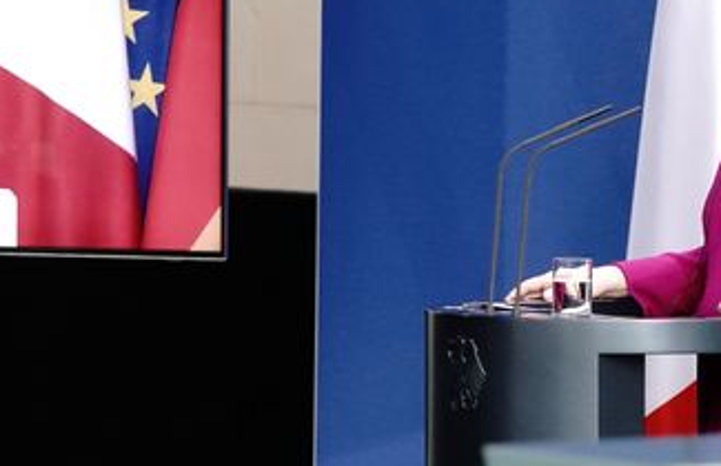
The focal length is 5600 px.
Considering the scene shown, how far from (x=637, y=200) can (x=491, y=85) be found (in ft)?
5.21

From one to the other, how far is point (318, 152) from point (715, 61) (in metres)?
2.96

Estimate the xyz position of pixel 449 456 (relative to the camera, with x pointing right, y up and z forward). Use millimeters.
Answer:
(117, -294, 7395)

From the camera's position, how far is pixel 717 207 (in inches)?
279

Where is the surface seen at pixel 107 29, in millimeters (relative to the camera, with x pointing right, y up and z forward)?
(-421, 338, 9321)

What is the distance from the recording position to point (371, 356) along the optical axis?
37.3ft

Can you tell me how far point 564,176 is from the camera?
10549 mm

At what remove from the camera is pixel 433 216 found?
11115 millimetres

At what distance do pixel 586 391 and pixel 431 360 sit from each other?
655mm

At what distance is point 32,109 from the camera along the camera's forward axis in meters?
9.24

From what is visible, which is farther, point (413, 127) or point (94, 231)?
point (413, 127)

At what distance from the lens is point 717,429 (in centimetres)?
690

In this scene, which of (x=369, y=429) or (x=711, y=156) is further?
(x=369, y=429)

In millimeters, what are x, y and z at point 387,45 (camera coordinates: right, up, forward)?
(53, 377, 11253)

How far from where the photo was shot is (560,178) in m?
10.6

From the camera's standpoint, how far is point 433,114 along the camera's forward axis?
11.1 meters

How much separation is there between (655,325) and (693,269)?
0.69 metres

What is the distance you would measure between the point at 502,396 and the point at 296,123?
16.8 ft

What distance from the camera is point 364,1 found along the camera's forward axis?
1134 cm

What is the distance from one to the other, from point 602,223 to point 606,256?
6 cm
